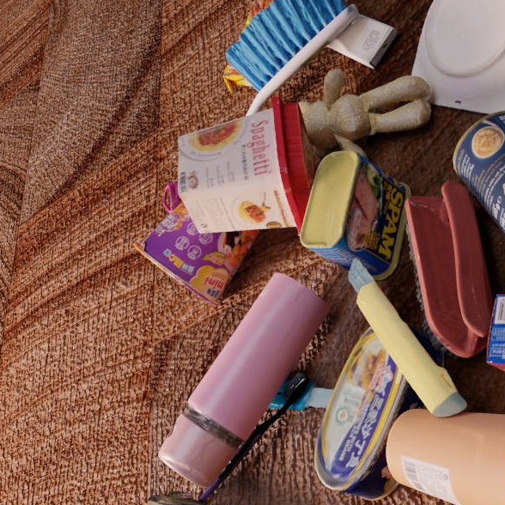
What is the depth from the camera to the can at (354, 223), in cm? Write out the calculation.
Edges: (369, 160), (339, 265)
Real span across the view ≈ 10.2 cm
Apparent span = sqrt((369 - 339)^2 + (265 - 160)^2) = 109 px
Focal length ≈ 790 px
Depth = focal length * real span / apparent span = 790 * 10.2 / 109 = 73.9 cm
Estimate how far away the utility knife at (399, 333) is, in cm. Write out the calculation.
Edges: (349, 267), (455, 415)
Real span across the view ≈ 14.6 cm
Apparent span = sqrt((455 - 349)^2 + (415 - 267)^2) = 182 px
Depth = focal length * real span / apparent span = 790 * 14.6 / 182 = 63.4 cm
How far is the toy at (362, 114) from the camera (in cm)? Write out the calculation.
Edges: (298, 106), (430, 94)
Real span across the view ≈ 13.6 cm
Apparent span = sqrt((430 - 298)^2 + (106 - 94)^2) = 133 px
Depth = focal length * real span / apparent span = 790 * 13.6 / 133 = 80.8 cm
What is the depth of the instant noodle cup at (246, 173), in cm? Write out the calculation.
Edges: (177, 165), (315, 165)
Real span across the view ≈ 13.7 cm
Apparent span = 315 - 177 = 138 px
Depth = focal length * real span / apparent span = 790 * 13.7 / 138 = 78.4 cm
